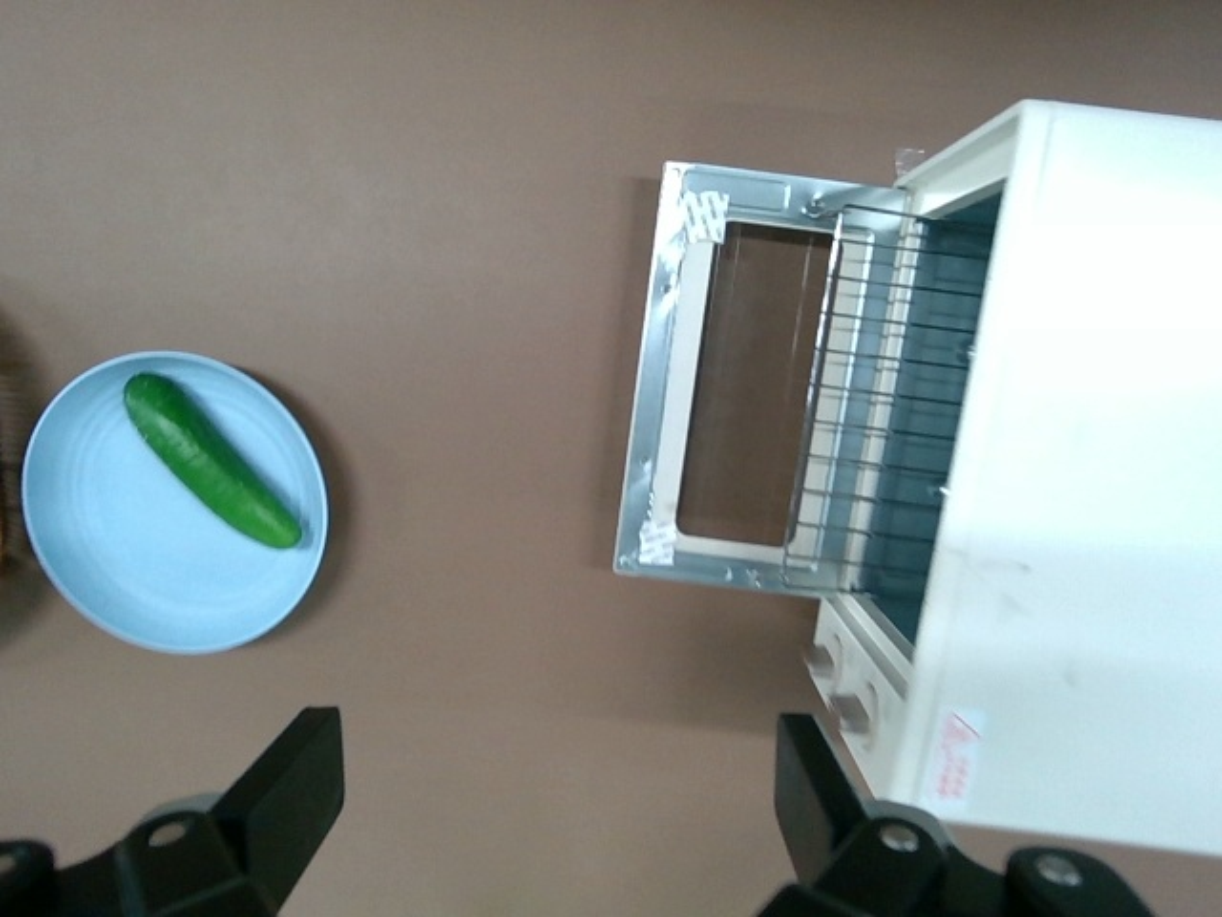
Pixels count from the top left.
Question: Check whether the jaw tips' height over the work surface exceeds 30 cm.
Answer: Yes

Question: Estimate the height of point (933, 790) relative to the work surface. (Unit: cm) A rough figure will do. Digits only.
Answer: 21

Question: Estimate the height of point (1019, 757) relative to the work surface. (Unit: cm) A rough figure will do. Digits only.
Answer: 21

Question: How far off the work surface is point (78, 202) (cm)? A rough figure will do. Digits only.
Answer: 0

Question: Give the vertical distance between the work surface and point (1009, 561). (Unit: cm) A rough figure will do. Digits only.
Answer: 21

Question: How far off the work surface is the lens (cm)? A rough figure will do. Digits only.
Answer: 55

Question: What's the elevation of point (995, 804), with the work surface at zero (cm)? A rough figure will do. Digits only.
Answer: 21

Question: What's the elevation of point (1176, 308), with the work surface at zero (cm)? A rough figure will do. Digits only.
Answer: 21

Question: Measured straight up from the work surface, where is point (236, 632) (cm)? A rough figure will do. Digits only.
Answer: 2

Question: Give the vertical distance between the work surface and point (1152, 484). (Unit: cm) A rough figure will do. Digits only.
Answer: 21

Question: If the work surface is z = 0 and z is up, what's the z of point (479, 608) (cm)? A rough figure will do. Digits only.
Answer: 0

